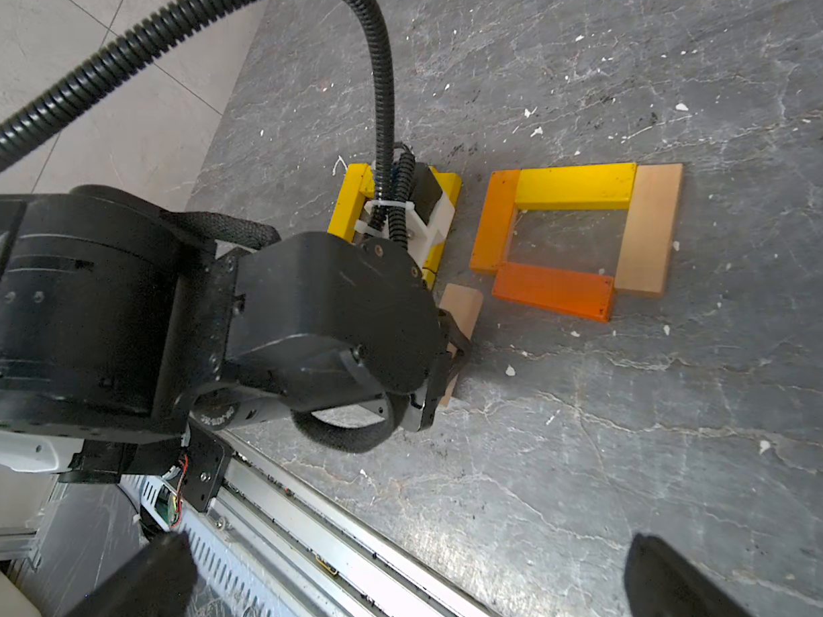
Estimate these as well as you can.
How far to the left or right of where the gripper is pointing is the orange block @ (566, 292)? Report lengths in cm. Right: 10.9cm
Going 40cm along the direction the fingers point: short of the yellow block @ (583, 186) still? No
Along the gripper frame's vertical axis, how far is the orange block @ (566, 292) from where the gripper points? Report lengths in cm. Down: 5.8cm
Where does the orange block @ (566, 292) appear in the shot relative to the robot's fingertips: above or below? Above
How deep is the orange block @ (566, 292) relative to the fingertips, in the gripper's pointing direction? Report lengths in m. 0.239m
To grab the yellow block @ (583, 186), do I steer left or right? Right
